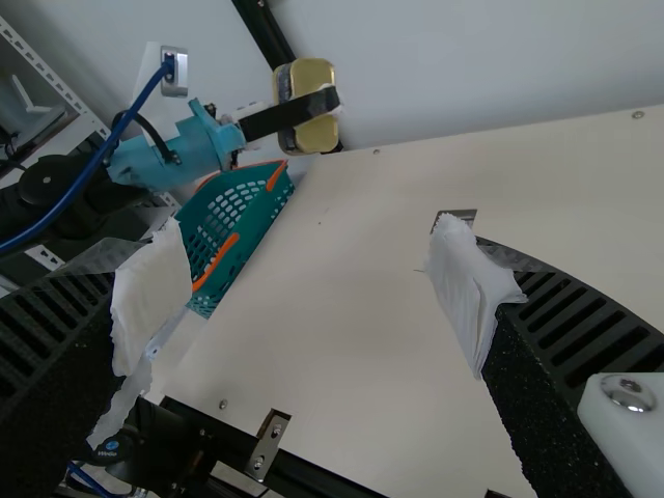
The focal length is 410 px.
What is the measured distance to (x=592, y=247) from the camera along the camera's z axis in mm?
479

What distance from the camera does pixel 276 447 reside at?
0.498 meters

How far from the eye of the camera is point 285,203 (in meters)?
0.884

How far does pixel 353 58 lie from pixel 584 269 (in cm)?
55.6

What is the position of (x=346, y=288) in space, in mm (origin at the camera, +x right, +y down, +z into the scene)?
(20, 62, 626)

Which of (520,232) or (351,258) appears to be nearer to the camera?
(520,232)

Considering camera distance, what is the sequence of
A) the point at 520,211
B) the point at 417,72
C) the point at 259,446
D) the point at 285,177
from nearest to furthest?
1. the point at 259,446
2. the point at 520,211
3. the point at 417,72
4. the point at 285,177

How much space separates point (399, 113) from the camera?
2.698ft

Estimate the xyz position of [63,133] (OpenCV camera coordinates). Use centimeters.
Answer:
(-75.1, -32.1, 112.5)

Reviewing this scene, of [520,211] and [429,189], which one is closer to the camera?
[520,211]

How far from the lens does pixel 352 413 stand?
483mm

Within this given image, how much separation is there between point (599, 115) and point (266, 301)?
0.602 meters

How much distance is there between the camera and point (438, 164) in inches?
28.40

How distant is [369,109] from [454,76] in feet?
0.639

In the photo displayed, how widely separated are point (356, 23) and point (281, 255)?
1.441 feet

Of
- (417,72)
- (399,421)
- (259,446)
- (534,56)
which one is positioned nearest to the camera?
(399,421)

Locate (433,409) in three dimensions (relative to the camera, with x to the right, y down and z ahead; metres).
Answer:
(0.110, 0.176, 0.444)

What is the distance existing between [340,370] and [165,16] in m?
0.857

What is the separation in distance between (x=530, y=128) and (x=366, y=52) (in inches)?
12.72

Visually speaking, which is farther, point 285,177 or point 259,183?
point 259,183

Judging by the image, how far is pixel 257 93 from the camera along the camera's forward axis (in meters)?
0.951

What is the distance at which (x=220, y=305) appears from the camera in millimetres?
747

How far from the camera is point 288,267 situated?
72.8 cm
